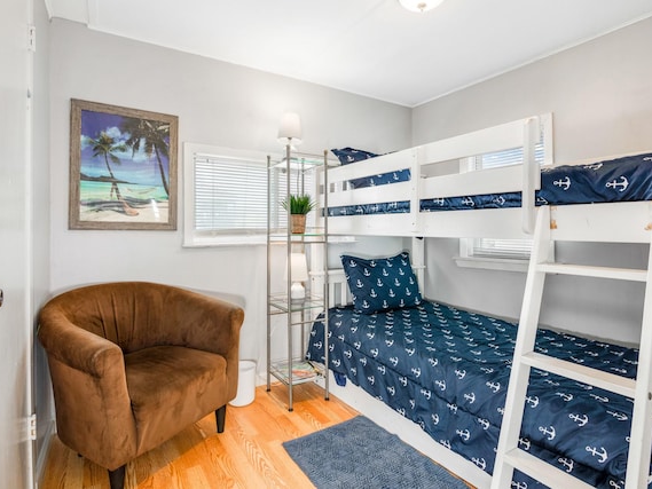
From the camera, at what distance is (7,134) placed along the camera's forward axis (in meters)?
1.25

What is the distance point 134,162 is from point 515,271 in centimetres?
274

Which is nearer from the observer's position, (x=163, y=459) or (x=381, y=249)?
(x=163, y=459)

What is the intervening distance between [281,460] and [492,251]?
2202mm

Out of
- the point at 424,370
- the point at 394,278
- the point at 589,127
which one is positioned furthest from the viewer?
the point at 394,278

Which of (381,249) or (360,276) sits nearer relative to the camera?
(360,276)

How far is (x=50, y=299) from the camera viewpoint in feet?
7.42

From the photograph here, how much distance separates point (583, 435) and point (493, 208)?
100 centimetres

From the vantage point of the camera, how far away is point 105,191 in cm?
248

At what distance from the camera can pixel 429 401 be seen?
6.50ft

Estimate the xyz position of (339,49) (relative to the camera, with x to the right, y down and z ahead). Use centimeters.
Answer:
(10, -132, 268)

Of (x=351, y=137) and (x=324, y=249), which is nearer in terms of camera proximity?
(x=324, y=249)

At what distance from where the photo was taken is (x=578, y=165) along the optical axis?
155cm

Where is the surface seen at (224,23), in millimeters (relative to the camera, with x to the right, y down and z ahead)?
(-603, -1314, 2364)

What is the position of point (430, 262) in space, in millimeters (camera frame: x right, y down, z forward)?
(968, 169, 3626)

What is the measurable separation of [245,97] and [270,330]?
176cm

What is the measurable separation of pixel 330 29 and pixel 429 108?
1.54 meters

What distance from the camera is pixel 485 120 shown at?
123 inches

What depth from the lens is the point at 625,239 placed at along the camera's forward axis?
1.40m

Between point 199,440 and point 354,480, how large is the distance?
0.93 metres

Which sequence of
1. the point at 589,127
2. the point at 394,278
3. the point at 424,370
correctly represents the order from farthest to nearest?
the point at 394,278
the point at 589,127
the point at 424,370

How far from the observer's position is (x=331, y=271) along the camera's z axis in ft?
10.8

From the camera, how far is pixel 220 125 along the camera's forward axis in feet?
9.38
